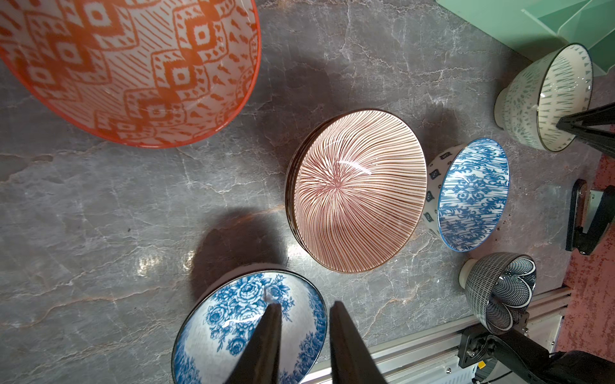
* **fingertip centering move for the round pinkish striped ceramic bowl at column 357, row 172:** Right: 5.0 centimetres and up: 1.0 centimetres.
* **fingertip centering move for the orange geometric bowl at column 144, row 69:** Left: 11.1 centimetres and up: 9.1 centimetres.
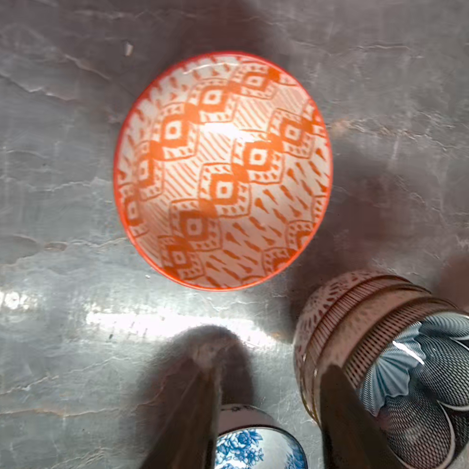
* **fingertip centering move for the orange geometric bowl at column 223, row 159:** Left: 3.0 centimetres and up: 1.4 centimetres.
